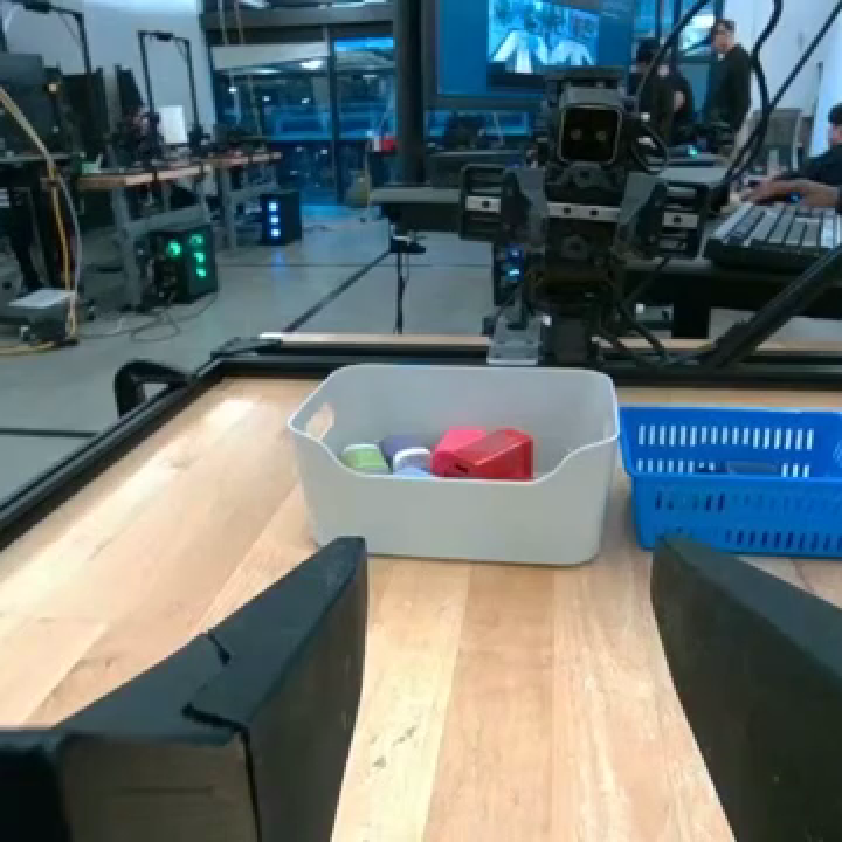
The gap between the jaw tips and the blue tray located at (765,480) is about 0.36 meters.
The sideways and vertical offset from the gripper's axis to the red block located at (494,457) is 0.03 meters right and 0.13 meters down.
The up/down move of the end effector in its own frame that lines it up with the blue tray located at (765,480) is 0.11 meters down.
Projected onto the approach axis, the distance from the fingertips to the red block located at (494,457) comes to 0.35 meters.
